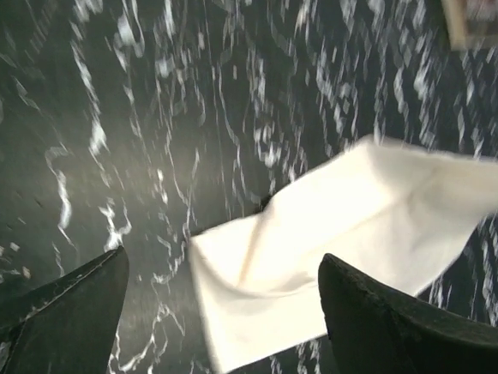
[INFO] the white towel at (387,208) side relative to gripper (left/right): right
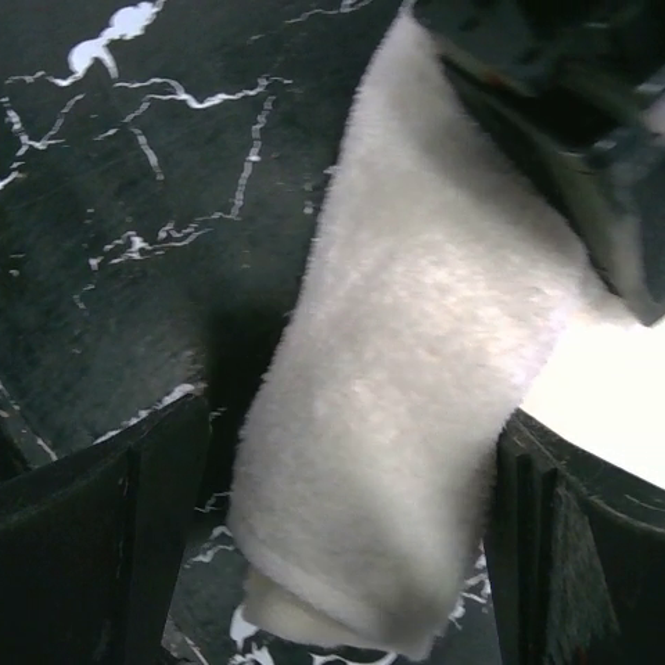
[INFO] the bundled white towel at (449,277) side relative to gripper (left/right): right
